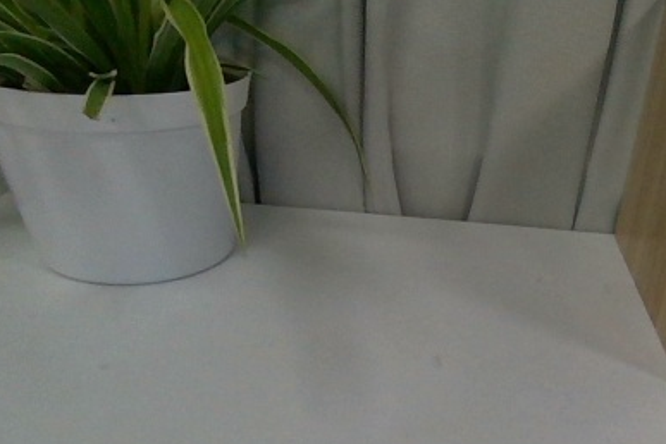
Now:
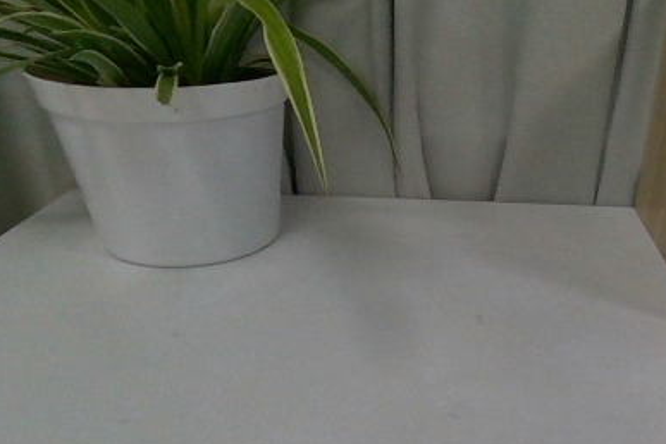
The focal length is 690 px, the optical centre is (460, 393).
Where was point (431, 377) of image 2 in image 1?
[377, 429]
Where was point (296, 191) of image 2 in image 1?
[258, 200]
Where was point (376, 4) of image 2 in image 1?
[346, 8]
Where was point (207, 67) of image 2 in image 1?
[150, 74]
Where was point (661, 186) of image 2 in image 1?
[641, 218]
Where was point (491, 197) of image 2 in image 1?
[465, 216]
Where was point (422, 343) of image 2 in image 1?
[373, 386]
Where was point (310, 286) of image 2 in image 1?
[259, 313]
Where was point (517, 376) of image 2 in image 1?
[471, 430]
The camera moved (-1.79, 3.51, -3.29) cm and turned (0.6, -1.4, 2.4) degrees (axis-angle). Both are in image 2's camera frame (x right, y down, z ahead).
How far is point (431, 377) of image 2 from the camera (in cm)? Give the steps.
Match in image 1: (377, 429)
Lens distortion: small
With the camera's turn undone = (377, 429) rotated by (-0.6, 1.4, -2.4) degrees = (396, 439)
Shift in y = 439 - 377 = 62 px
Pixels from centre = 439 - 393 = 46 px
Depth = (focal length * move down - pixels from centre * move ahead) / shift = (690 * 3.51 - 46 * (-3.29)) / 62 = (2421.9 - (-151.34)) / 62 = 2573.24 / 62 = 41.5 cm
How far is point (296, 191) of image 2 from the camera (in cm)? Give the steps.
Match in image 1: (258, 200)
Lens distortion: small
With the camera's turn undone = (258, 200) rotated by (-0.6, 1.4, -2.4) degrees = (269, 217)
Shift in x = 269 - 296 = -27 px
Pixels from centre = 269 - 460 = -191 px
Depth = (focal length * move right - pixels from centre * move ahead) / shift = (690 * (-1.79) - (-191) * (-3.29)) / (-27) = (-1235.1 - 628.39) / (-27) = -1863.49 / (-27) = 69.0 cm
